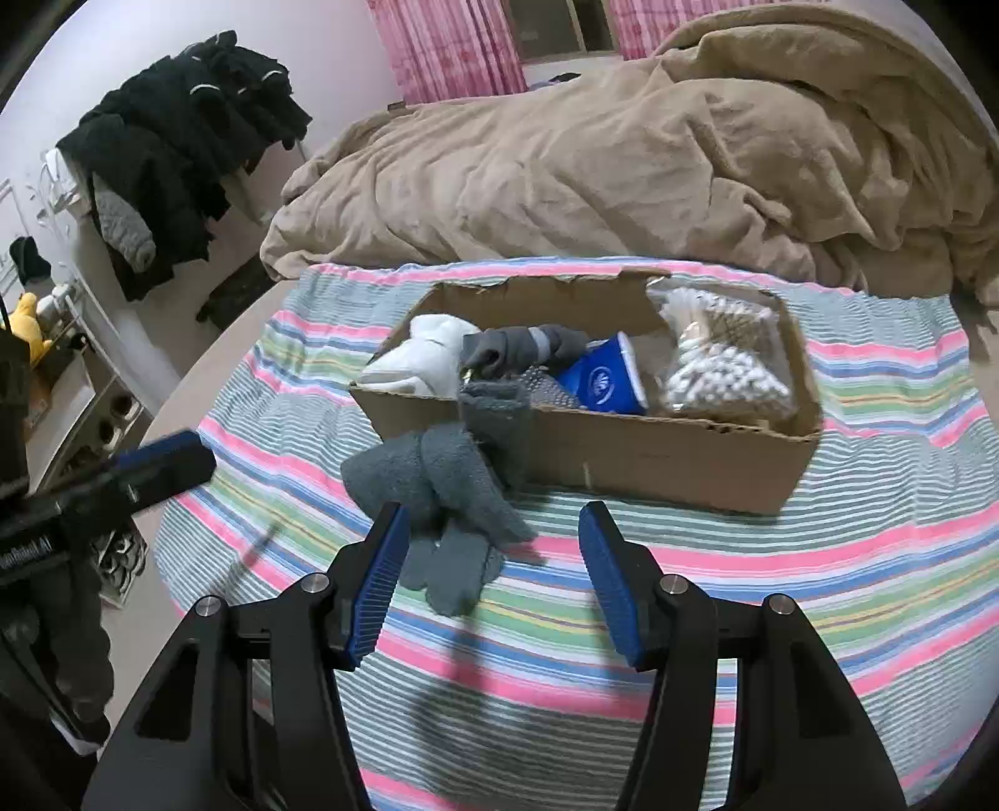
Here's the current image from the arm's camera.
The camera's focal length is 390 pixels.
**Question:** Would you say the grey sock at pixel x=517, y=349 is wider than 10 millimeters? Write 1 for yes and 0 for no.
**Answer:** 1

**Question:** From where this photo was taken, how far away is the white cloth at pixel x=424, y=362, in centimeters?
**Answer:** 22.5

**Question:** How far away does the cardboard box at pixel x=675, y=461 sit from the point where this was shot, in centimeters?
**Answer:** 15.9

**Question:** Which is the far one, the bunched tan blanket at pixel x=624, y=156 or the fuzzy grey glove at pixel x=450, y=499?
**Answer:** bunched tan blanket

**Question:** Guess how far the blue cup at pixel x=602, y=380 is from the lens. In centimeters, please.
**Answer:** 19.7

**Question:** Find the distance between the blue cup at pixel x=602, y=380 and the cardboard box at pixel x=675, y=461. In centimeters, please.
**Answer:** 6.0

